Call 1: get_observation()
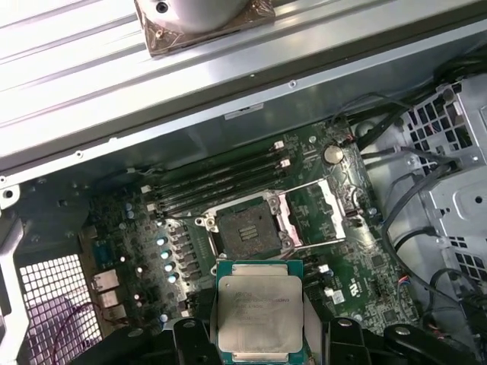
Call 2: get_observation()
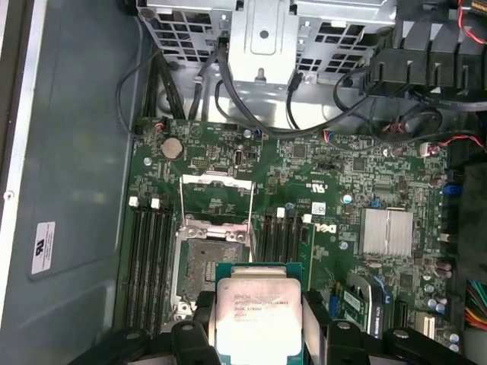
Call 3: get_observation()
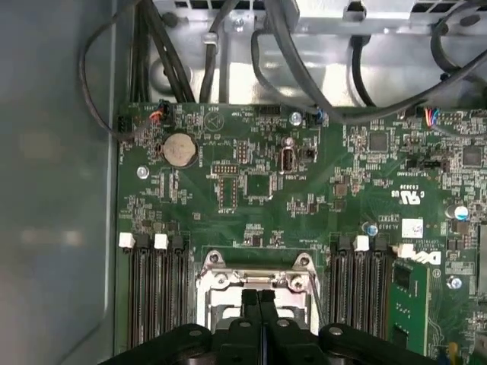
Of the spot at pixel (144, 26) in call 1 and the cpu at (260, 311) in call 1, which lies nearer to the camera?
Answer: The cpu at (260, 311) in call 1.
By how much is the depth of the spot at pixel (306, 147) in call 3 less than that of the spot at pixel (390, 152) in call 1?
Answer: 15.5cm.
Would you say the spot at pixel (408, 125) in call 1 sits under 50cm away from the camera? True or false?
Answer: True.
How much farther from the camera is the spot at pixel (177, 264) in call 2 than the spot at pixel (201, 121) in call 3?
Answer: 9.6cm.
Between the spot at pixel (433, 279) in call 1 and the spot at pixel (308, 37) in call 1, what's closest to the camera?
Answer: The spot at pixel (433, 279) in call 1.
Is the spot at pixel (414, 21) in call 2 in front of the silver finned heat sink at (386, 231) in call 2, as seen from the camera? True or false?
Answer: True.
